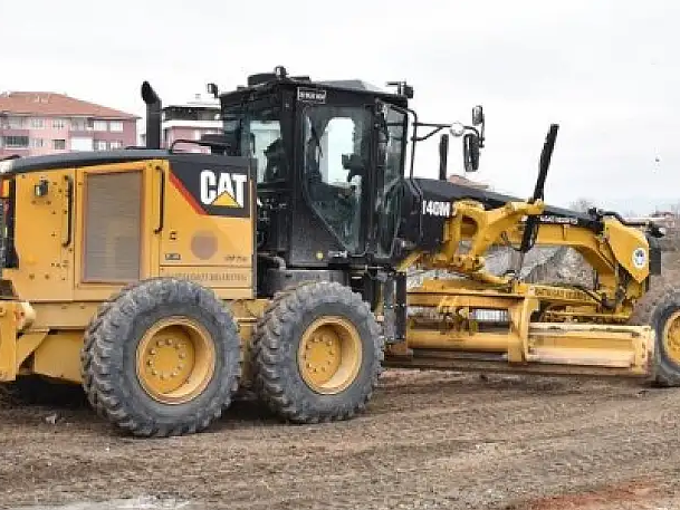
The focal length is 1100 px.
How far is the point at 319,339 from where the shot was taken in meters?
8.53

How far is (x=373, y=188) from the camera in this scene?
31.0 feet

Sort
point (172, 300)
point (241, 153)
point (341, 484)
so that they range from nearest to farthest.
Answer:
point (341, 484) < point (172, 300) < point (241, 153)

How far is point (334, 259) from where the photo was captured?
9282 mm

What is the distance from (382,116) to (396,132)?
0.87ft

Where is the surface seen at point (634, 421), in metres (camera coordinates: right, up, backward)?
(2.28, -1.29, -8.43)

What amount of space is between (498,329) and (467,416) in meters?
1.52

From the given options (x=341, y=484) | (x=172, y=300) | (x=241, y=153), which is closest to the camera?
(x=341, y=484)

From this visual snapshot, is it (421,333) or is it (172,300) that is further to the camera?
(421,333)

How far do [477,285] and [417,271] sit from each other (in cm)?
60

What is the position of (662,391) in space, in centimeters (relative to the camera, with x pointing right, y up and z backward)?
(305, -129, -1025)

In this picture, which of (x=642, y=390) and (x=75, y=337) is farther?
(x=642, y=390)

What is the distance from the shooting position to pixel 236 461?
271 inches

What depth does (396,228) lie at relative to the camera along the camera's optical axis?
9708 millimetres

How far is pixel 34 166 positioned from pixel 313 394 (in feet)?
8.47

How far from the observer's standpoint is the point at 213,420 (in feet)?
26.6

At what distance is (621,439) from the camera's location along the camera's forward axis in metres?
7.67

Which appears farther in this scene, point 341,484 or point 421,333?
point 421,333

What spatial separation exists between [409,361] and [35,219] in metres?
3.87

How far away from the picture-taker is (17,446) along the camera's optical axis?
728 cm

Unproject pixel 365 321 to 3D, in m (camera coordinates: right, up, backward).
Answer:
(0.20, -0.52, -8.59)

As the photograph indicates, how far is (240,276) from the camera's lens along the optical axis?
8555 mm

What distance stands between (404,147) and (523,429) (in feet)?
9.34
